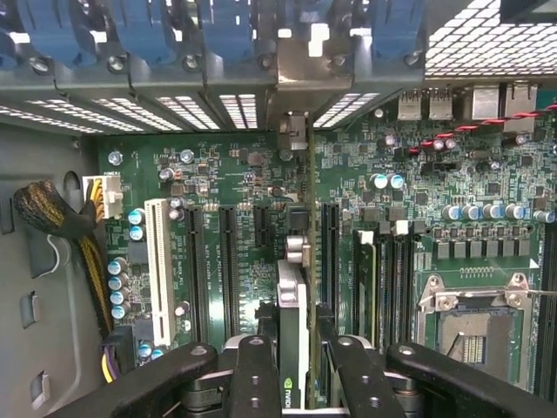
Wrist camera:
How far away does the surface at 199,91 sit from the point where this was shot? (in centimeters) 10.1
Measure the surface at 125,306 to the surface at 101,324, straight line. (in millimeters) 19
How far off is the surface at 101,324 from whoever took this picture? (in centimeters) 20.6
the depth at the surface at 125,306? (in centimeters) 20.7
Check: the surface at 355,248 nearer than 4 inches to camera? no
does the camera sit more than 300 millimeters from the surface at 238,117 no
